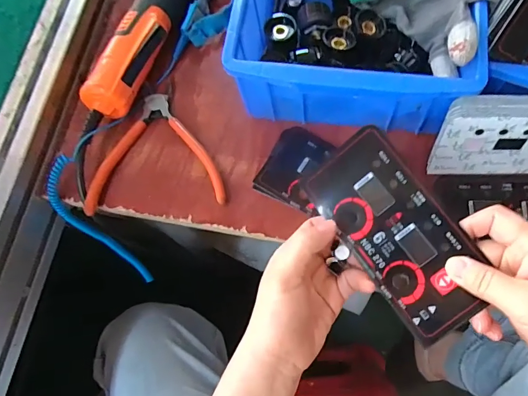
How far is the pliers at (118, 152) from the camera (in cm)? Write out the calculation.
Opposite edges: (84, 199), (226, 199)
Real span across the view ≈ 13.6 cm
Apparent span = 226 − 84 = 142 px
Focal length ≈ 390 px
Distance = focal length × real span / apparent span = 390 × 13.6 / 142 = 37.4 cm
